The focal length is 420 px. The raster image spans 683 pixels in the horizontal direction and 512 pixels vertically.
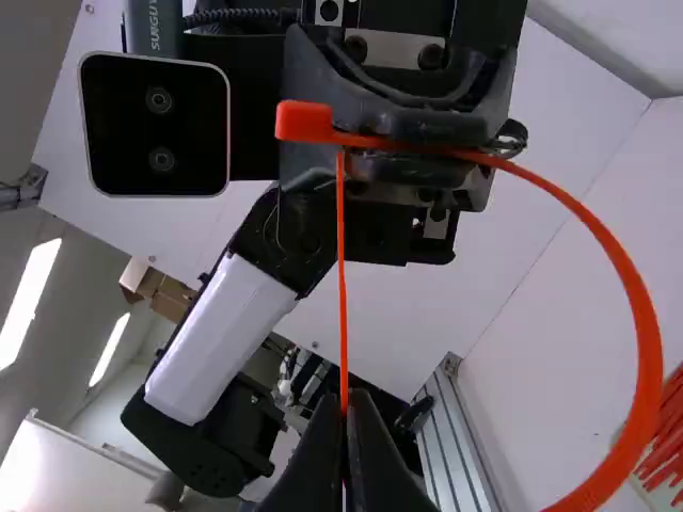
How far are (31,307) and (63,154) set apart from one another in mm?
2531

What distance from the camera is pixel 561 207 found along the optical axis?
2.676ft

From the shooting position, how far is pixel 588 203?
78.4 centimetres

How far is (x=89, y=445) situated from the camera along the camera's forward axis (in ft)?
11.011

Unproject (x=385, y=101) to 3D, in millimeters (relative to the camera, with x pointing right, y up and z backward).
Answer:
(7, 25, -67)

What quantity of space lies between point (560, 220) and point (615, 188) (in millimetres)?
113

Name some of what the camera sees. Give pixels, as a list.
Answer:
- cable tie (304, 120)

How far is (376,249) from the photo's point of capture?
0.154 meters

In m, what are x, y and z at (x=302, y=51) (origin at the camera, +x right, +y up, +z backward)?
(-0.010, 0.053, -0.105)

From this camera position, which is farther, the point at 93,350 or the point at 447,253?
the point at 93,350

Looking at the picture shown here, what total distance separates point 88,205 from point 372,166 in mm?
937

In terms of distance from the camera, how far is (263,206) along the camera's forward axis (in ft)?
0.777

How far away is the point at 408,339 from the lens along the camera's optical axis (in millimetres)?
907

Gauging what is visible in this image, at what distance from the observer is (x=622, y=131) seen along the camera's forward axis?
774mm

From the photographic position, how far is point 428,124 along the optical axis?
0.202 feet

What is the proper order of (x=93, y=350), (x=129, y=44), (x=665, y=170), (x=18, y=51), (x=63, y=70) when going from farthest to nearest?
1. (x=93, y=350)
2. (x=18, y=51)
3. (x=63, y=70)
4. (x=665, y=170)
5. (x=129, y=44)

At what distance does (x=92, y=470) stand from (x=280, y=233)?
397.7 cm

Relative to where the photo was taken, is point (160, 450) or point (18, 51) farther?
point (18, 51)
